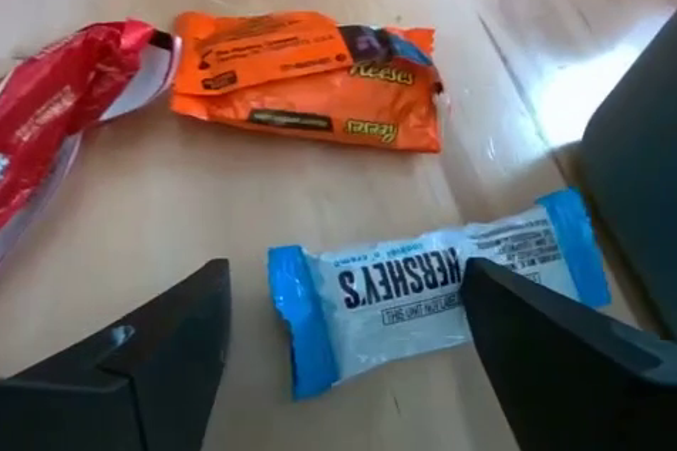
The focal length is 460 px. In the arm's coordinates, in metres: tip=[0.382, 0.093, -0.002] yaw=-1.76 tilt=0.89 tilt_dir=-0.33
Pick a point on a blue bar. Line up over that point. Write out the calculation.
Blue bar: at (434, 295)
Where the gripper would land: (361, 284)
Error right in the picture ≈ 0.015 m
Error up in the picture ≈ -0.004 m
Picture right, in the arm's axes = (cos(yaw), sin(yaw)) = (cos(-1.76), sin(-1.76)) = (-0.188, -0.982)
Picture up, in the arm's axes = (-sin(yaw), cos(yaw)) = (0.982, -0.188)
Move = error right × picture right + error up × picture up = 0.015 × (-0.188, -0.982) + (-0.004) × (0.982, -0.188) = (-0.007, -0.014) m
New position = tip + move = (0.382, 0.093) + (-0.007, -0.014) = (0.375, 0.079) m
Distance to move = √((-0.007)² + (-0.014)²) = 0.016 m
Lined up before the move (within 0.02 m)? 0.016 < 0.02, so yes
